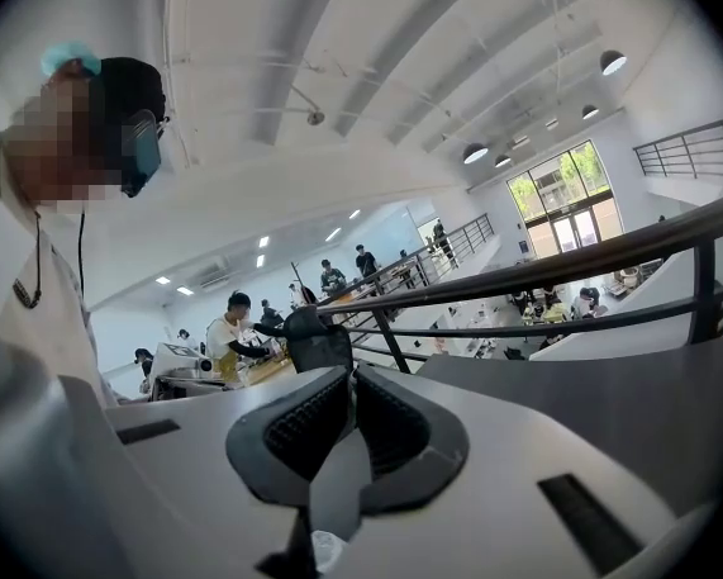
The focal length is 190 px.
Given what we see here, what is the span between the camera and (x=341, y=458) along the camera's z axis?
1.480 feet

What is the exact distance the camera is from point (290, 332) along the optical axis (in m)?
1.100

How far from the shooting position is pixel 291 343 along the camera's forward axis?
114.2cm

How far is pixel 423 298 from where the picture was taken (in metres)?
0.780

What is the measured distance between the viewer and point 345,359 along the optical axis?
40.26 inches

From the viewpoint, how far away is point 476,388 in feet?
1.548

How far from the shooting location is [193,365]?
0.221 meters

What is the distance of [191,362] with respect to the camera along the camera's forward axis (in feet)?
0.719

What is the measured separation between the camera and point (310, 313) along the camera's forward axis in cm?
103.2

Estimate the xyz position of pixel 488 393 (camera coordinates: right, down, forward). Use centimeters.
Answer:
(34.2, 28.1, 43.4)
